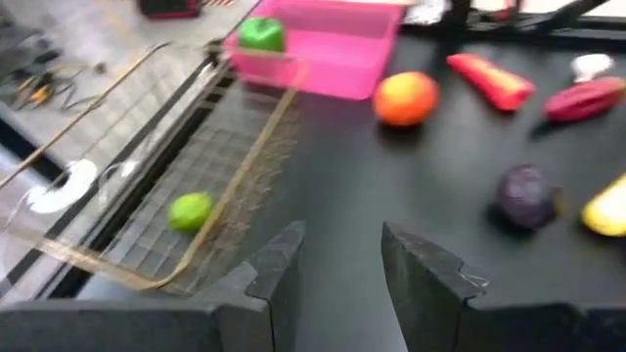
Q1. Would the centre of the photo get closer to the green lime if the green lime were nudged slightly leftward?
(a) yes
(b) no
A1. b

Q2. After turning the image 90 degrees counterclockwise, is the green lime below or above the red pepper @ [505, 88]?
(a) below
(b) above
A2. a

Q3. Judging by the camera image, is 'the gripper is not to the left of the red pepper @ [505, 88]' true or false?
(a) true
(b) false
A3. b

